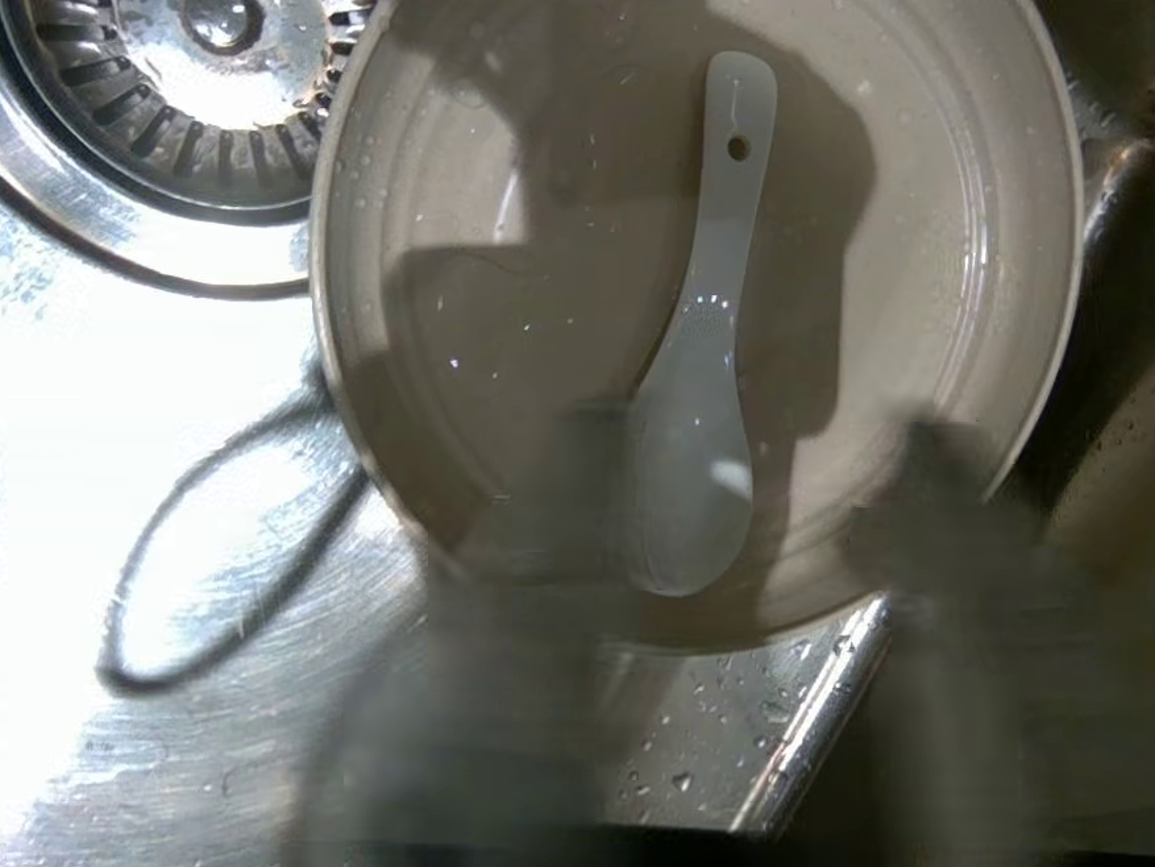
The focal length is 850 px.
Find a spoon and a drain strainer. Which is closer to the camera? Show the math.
Spoon: pixel (701, 356), depth ≈ 22.7 cm
Drain strainer: pixel (156, 120), depth ≈ 19.3 cm
Comparison: 19.3 < 22.7
Closer to the camera: drain strainer
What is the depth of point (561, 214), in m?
0.22
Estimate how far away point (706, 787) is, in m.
0.28
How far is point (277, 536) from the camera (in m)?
0.22
